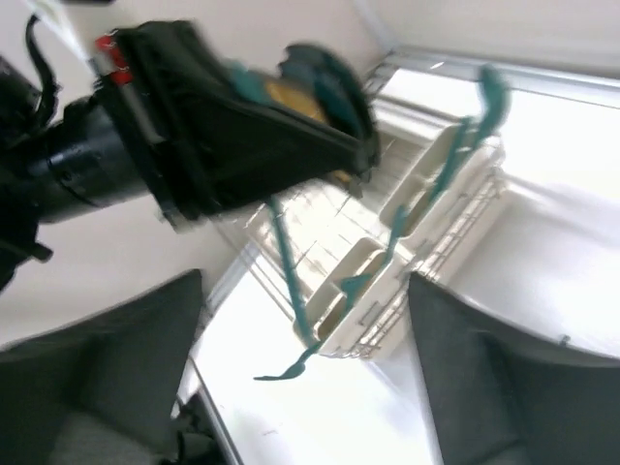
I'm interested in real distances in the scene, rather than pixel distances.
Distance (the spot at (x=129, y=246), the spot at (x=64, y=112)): 21.6 inches.
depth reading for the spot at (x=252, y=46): 26.5 inches.
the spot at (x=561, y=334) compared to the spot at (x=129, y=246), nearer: The spot at (x=561, y=334).
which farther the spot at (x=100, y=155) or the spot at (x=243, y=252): The spot at (x=243, y=252).
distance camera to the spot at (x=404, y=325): 18.7 inches.
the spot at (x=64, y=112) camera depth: 8.1 inches.
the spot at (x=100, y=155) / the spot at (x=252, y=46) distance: 21.9 inches.
